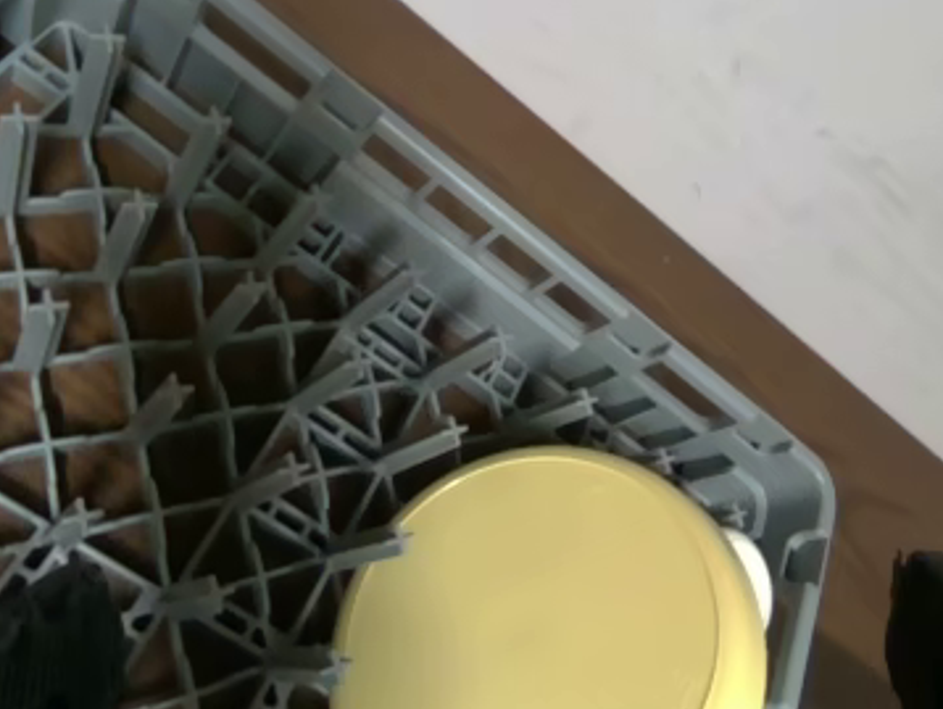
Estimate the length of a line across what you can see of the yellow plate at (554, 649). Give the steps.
Actual size ≈ 17.1 cm
Edge pixels: (343, 610), (757, 610)
Apparent size = 757 - 343 = 414 px
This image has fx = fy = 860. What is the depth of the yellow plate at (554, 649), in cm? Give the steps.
Distance from the camera = focal length · actual size / apparent size = 860 · 17.1 / 414 = 35.5 cm
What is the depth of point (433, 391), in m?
0.460
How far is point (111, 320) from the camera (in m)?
0.395
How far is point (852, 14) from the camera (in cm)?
46.1
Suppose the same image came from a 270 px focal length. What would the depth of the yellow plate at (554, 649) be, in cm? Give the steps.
Distance from the camera = focal length · actual size / apparent size = 270 · 17.1 / 414 = 11.2 cm
